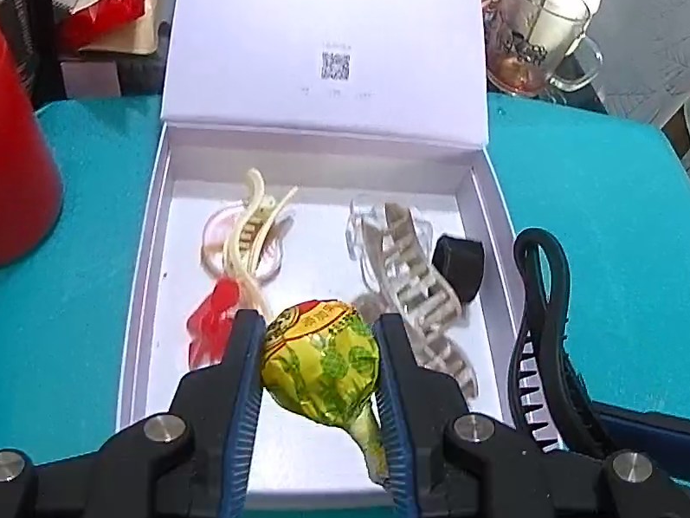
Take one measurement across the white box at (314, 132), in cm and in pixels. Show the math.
Physical size: about 22.3 cm
Endpoints: (162, 112), (487, 156)
Size in the image = sqrt((487 - 162)^2 + (156 - 112)^2) = 328 px
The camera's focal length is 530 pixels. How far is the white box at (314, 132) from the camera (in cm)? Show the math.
Distance = focal length * physical size / size in the image = 530 * 22.3 / 328 = 36.0 cm
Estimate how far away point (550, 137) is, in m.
0.45
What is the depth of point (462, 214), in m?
0.38
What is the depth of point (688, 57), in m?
0.60
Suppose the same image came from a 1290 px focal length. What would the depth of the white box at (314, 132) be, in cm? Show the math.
Distance = focal length * physical size / size in the image = 1290 * 22.3 / 328 = 87.7 cm
